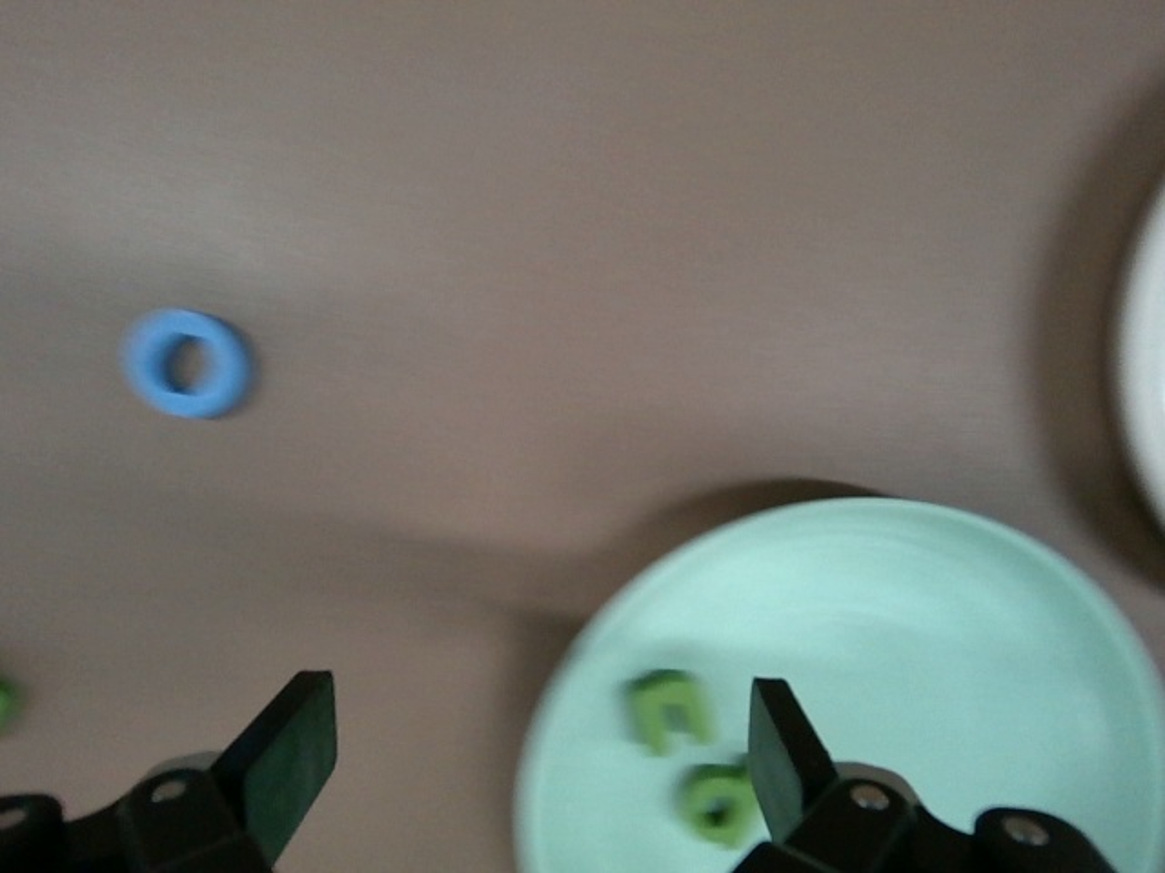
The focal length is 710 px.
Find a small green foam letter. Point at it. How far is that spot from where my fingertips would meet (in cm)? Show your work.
Where the fingertips would meet: at (544, 710), depth ≈ 16.4 cm
Small green foam letter: at (668, 704), depth ≈ 21.7 cm
Forward = object depth - fingertip depth = 21.7 - 16.4 = 5.3 cm
Right of the fingertips ≈ 3.5 cm
Down from the fingertips ≈ 1.8 cm
Straight-line distance = sqrt(forward^2 + right^2 + down^2) = sqrt(5.3^2 + 3.5^2 + 1.8^2) = 6.6 cm
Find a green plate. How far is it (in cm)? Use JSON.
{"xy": [949, 653], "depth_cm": 22.7}
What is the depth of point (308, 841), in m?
0.237
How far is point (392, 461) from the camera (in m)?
0.223
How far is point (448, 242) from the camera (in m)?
0.216
